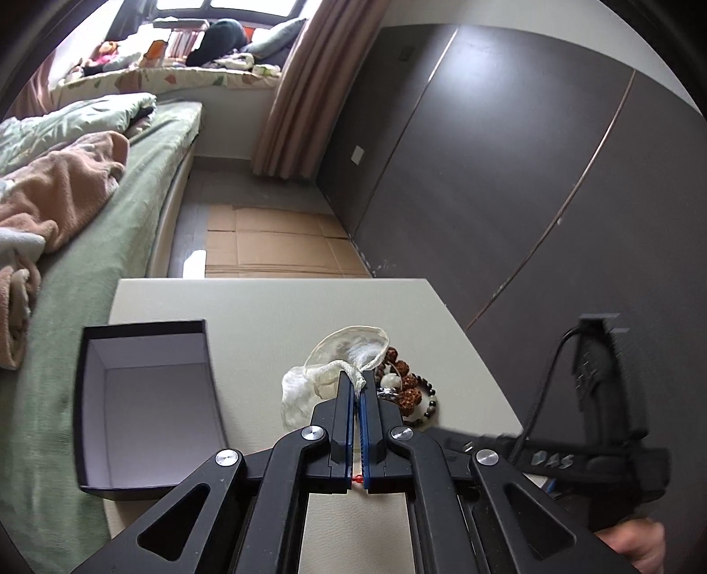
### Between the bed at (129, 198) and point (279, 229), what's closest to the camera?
the bed at (129, 198)

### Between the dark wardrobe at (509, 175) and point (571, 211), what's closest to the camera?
point (571, 211)

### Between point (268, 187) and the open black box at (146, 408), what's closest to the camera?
the open black box at (146, 408)

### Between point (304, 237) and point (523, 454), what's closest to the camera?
point (523, 454)

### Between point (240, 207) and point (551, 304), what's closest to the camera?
point (551, 304)

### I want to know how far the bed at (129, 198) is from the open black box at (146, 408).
38.7 centimeters

